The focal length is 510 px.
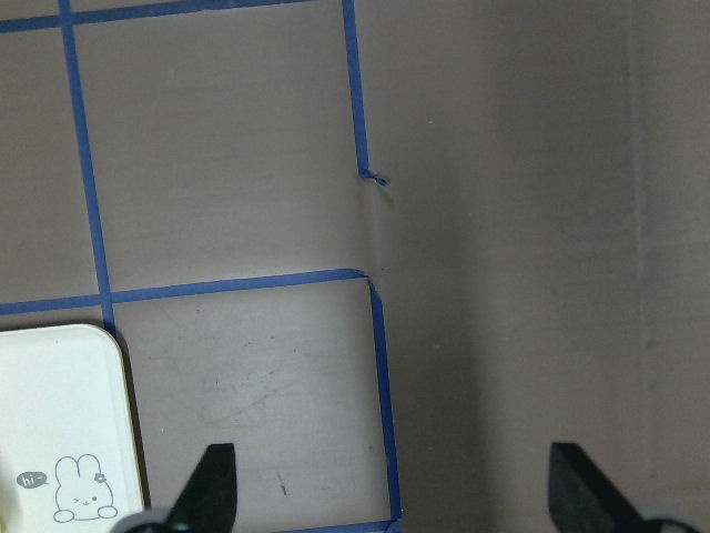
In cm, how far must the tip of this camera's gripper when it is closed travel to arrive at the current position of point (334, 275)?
30.8

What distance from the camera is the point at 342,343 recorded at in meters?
0.468

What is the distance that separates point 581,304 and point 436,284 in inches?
5.27

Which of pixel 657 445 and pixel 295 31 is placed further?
pixel 657 445

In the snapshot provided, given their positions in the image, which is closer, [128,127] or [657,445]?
[128,127]

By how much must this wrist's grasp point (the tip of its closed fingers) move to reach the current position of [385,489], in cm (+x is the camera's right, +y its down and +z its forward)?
(1.4, 14.9, 32.1)

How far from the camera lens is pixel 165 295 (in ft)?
1.515

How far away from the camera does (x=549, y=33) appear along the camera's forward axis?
1.461 feet

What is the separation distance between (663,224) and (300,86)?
347mm

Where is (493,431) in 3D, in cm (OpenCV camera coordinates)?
(12.6, 15.1, 47.7)

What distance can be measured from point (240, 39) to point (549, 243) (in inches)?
12.79

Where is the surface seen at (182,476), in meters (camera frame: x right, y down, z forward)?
(-0.162, 0.193, 0.477)

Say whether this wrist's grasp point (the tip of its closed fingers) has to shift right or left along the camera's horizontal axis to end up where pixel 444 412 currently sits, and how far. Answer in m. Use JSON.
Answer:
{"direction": "right", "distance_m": 0.067}

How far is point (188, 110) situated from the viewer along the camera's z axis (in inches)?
17.61

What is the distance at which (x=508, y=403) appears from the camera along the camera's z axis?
0.475m

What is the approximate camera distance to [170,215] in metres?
0.455

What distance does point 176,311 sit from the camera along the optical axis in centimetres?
46.3

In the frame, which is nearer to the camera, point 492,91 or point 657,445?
point 492,91

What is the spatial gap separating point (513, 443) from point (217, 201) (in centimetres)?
34.9

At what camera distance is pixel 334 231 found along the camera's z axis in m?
0.459

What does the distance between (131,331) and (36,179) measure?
0.514 feet

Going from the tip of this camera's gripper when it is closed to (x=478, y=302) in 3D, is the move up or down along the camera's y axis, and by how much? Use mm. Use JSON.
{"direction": "up", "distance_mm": 27}

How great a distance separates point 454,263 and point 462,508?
0.757 feet

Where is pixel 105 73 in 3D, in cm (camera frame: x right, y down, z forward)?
(-21.7, -16.8, 44.3)

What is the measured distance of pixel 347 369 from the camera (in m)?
0.470
